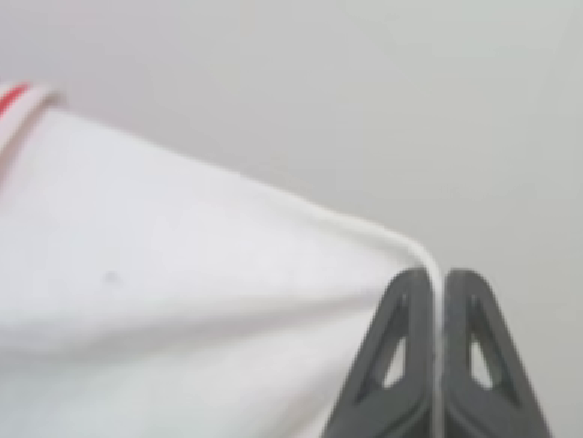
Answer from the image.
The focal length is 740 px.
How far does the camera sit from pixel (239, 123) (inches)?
It's roughly 14.9 in from the lens.
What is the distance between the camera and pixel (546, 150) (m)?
Looks like 0.357 m.
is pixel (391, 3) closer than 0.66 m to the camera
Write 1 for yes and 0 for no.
1
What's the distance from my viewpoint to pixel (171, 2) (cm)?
Its depth is about 36.7 cm.
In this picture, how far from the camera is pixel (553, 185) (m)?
It's 0.365 m away.
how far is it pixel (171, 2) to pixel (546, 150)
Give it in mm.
roughly 198 mm
